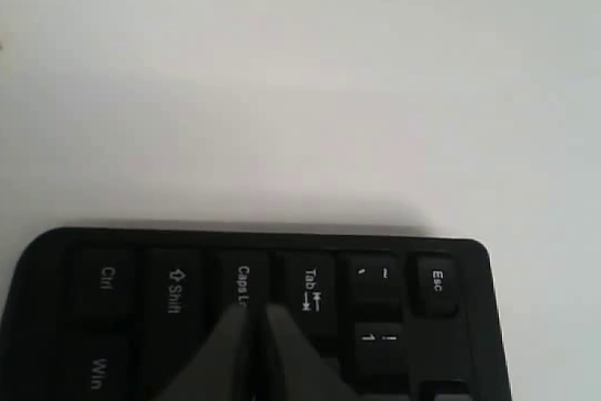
<question>What's the distance to the key near x=175, y=330 from the camera position?</question>
<answer>From the viewpoint of this photo, the key near x=175, y=330 is 5.7 inches away.</answer>
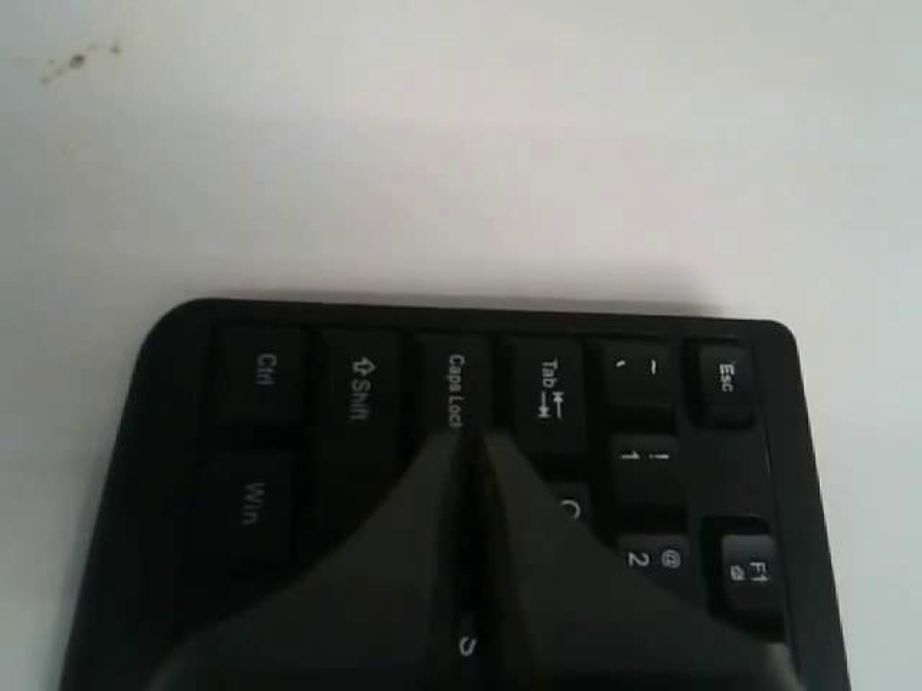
<question>What's the distance to the keyboard near x=277, y=418 from the camera position?</question>
<answer>From the viewpoint of this photo, the keyboard near x=277, y=418 is 5.3 inches away.</answer>
